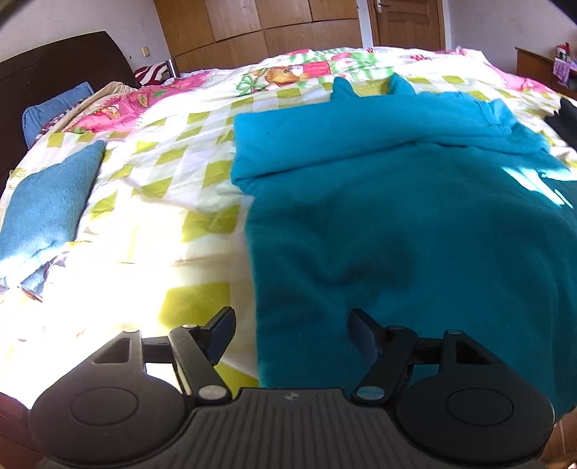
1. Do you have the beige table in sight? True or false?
False.
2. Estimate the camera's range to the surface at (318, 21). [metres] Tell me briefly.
1.619 metres or so.
